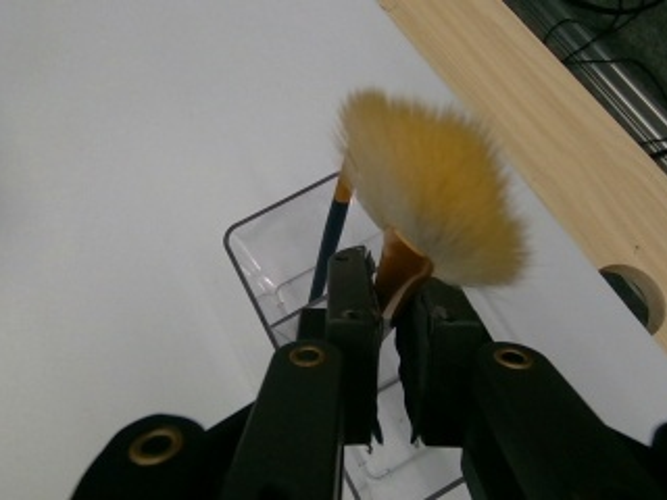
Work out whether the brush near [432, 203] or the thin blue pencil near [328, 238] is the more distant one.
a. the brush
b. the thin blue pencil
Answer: b
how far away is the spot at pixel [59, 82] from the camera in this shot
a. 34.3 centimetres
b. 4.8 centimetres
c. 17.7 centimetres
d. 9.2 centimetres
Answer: a
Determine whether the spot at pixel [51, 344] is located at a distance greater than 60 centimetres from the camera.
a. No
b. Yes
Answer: a
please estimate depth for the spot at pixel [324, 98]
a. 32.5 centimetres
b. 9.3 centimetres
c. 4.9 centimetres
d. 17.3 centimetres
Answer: a
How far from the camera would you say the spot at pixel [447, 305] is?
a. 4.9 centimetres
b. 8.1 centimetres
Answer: b
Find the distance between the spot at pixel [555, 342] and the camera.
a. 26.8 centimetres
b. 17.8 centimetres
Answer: a
